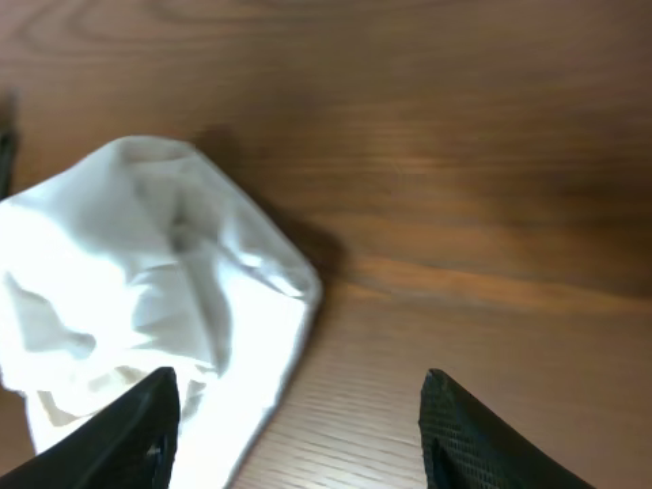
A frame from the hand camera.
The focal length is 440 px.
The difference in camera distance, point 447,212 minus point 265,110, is -6 cm.
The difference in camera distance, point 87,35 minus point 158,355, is 21 cm.
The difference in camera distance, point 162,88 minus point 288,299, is 13 cm.
